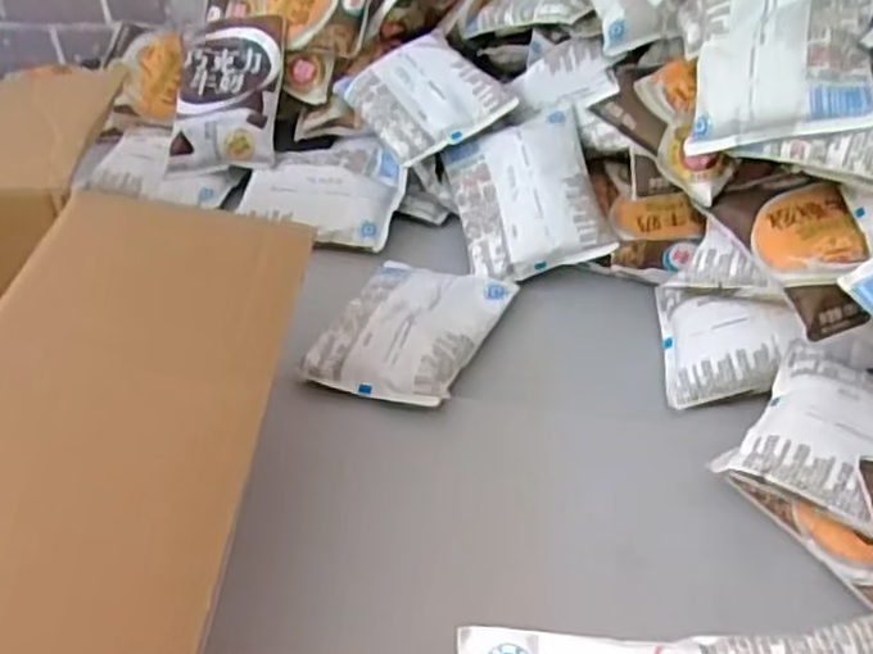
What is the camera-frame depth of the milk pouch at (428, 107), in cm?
65.5
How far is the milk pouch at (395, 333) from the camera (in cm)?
53.8
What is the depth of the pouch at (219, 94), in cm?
68.3
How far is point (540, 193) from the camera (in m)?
0.594
